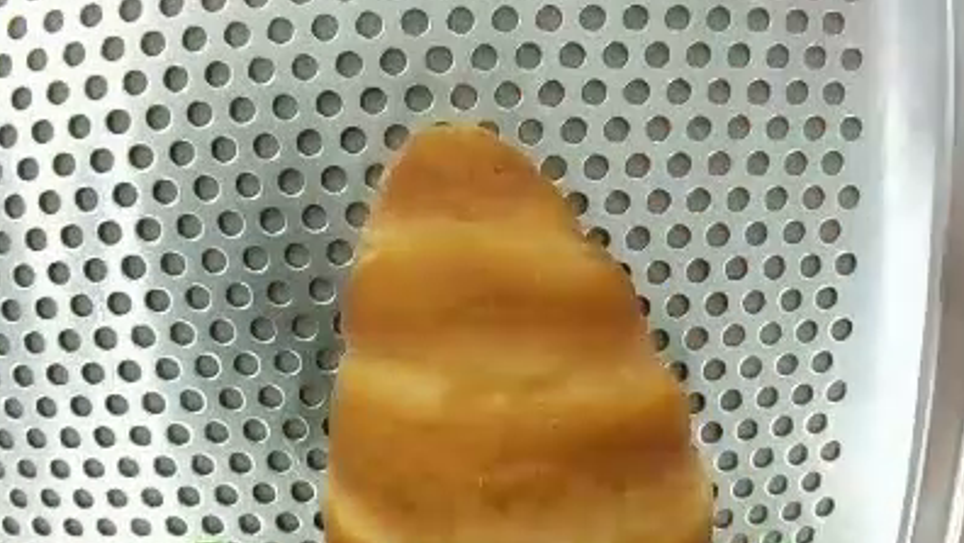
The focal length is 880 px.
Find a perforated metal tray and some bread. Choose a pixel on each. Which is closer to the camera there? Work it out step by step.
Perforated metal tray: at (91, 20), depth ≈ 14.9 cm
Bread: at (519, 490), depth ≈ 12.8 cm
Comparison: 12.8 < 14.9
Answer: bread
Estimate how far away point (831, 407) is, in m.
0.180
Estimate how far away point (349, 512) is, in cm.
13.8
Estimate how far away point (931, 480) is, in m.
0.182
